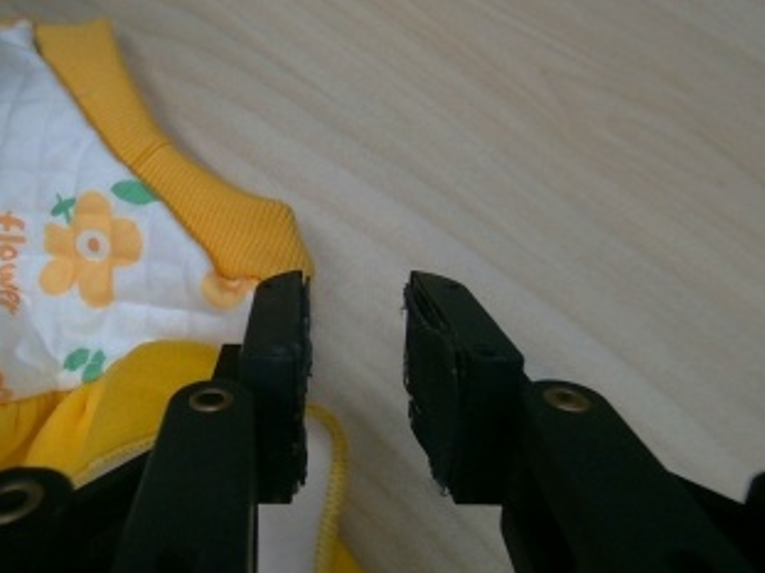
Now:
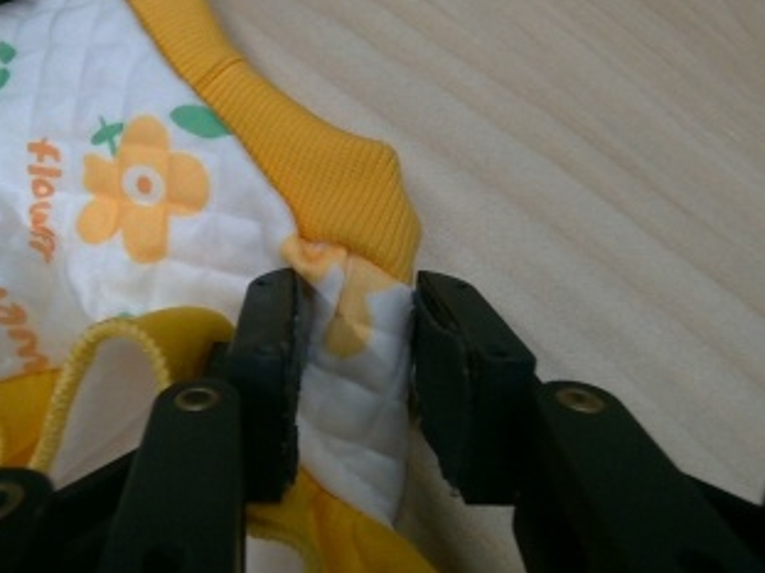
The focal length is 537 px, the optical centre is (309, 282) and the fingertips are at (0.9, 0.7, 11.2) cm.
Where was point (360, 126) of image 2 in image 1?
[262, 190]
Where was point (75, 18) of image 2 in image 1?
[29, 111]
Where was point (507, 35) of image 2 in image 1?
[379, 113]
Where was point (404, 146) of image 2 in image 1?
[297, 204]
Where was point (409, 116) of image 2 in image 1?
[301, 180]
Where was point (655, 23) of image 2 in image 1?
[494, 99]
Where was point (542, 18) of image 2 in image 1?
[406, 98]
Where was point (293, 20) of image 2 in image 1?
[210, 109]
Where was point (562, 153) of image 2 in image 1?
[421, 204]
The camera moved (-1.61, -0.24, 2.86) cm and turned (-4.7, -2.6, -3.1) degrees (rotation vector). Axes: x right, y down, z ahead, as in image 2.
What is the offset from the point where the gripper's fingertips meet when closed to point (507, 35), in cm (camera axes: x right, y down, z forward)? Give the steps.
Same point in image 1: (379, 113)
Lens distortion: small
Corrected for the turn = (379, 113) rotated by (4.7, 2.6, 3.1) degrees = (417, 67)
Shift in x = 417 − 507 = -90 px
Pixels from centre = 417 − 309 = 108 px
Depth = (focal length × move right − pixels from centre × move ahead) ÷ shift = (537 × (-1.61) − 108 × 2.86) ÷ (-90) = (-864.57 − 308.88) ÷ (-90) = -1173.45 ÷ (-90) = 13.0 cm
Right of the camera = (x − centre x) × depth ÷ focal length = (507 − 309) × 13.0 ÷ 537 = 4.8 cm
Down from the camera = (y − centre y) × depth ÷ focal length = (35 − 282) × 13.0 ÷ 537 = -6.0 cm
From the fingertips = (right, down, depth) − fingertips = (4.8, -6.0, 13.0) − (0.9, 0.7, 11.2) = (3.9, -6.7, 1.8) cm
Would the fingertips close on that exact spot? no
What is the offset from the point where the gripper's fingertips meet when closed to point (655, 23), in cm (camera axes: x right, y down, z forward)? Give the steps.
Same point in image 1: (494, 99)
Lens distortion: small
Corrected for the turn = (494, 99) rotated by (4.7, 2.6, 3.1) degrees = (540, 56)
Shift in x = 540 − 655 = -115 px
Pixels from centre = 540 − 309 = 231 px
Depth = (focal length × move right − pixels from centre × move ahead) ÷ shift = (537 × (-1.61) − 231 × 2.86) ÷ (-115) = (-864.57 − 660.66) ÷ (-115) = -1525.23 ÷ (-115) = 13.3 cm
Right of the camera ≈ 8.7 cm
Down from the camera ≈ -6.5 cm
From the fingertips = (right, down, depth) − fingertips = (8.7, -6.5, 13.3) − (0.9, 0.7, 11.2) = (7.8, -7.2, 2.1) cm
Would the fingertips close on that exact spot? no
